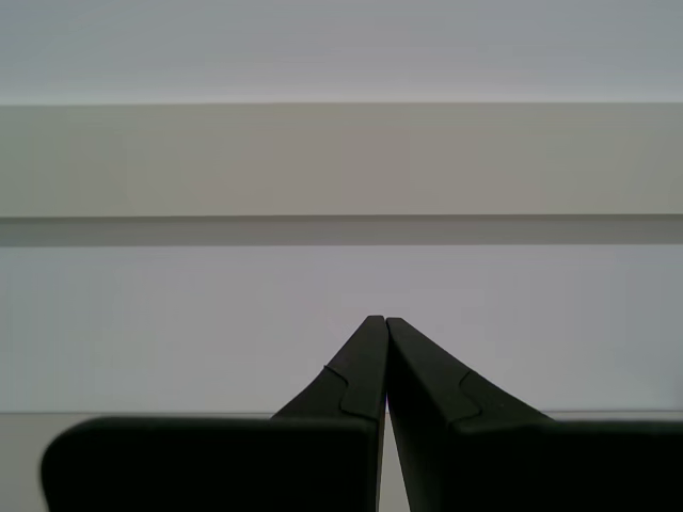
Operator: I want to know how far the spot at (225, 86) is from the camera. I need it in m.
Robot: The depth is 0.41 m.
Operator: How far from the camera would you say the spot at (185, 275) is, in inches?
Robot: Around 21 in.
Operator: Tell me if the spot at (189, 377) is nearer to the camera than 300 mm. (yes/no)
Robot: no
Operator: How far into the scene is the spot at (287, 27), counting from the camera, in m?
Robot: 0.40 m from the camera.
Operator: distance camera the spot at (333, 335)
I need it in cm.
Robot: I'd estimate 56 cm.
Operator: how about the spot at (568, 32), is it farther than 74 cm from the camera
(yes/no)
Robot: no
